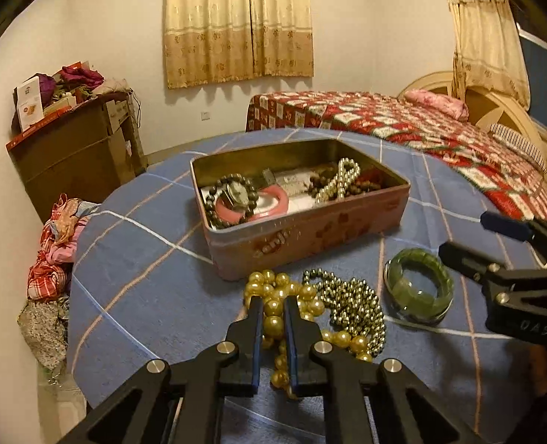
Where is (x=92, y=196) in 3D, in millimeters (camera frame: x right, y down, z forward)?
(-935, -157, 909)

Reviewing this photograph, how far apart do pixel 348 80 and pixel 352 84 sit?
8.2 centimetres

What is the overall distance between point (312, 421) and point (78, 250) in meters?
0.285

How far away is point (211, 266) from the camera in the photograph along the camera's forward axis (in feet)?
0.599

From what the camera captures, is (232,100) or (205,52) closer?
(205,52)

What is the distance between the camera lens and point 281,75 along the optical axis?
2.028 meters

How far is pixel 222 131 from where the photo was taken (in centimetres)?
224.8

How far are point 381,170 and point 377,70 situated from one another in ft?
10.130

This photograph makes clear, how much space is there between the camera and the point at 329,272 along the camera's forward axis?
17.5 centimetres

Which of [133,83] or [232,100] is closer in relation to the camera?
[133,83]

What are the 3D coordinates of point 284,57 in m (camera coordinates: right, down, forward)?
(0.112, -1.710, 1.912)

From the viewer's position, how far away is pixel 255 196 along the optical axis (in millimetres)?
218

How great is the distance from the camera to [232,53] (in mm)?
1710

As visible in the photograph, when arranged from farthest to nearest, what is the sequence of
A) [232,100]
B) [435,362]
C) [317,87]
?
[317,87] > [232,100] > [435,362]

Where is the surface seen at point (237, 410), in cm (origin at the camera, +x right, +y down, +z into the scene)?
(-1.9, 9.8, 8.8)

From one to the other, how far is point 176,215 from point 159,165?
0.164 metres

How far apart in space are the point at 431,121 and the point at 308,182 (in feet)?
3.585

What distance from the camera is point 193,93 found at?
186.6 cm

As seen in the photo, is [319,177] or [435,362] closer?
[435,362]

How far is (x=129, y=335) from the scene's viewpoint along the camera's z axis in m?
0.118

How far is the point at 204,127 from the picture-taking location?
6.992 ft

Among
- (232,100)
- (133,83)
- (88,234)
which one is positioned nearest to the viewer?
(88,234)

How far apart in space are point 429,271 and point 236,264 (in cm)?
16.9
